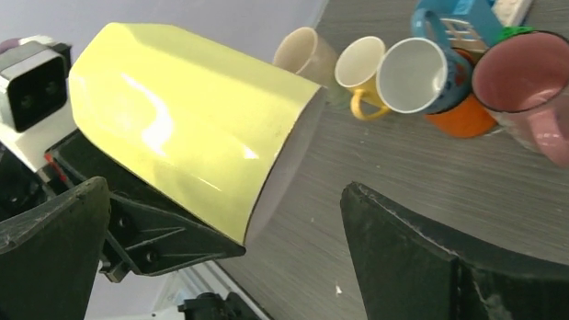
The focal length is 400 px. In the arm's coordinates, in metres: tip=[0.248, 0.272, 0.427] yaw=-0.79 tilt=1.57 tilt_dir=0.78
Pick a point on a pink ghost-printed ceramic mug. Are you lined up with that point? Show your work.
Pink ghost-printed ceramic mug: at (536, 89)
Going straight down, the gripper lands at: (233, 193)
Gap right in the image ≈ 0.098 m
Gap up in the image ≈ 0.238 m
Image right, in the arm's axes = (cos(yaw), sin(yaw)) = (cos(-0.79), sin(-0.79)) = (0.704, -0.710)
Image up, in the arm's axes = (-sin(yaw), cos(yaw)) = (0.710, 0.704)
Move = gap right · image right + gap up · image up = 0.098 · (0.704, -0.710) + 0.238 · (0.710, 0.704) = (0.238, 0.098) m
Target = tip + move = (0.248, 0.272) + (0.238, 0.098) = (0.486, 0.370) m
Distance to move = √(0.238² + 0.098²) = 0.257 m
Lined up (within 0.02 m)? 0.257 ≥ 0.02, so no
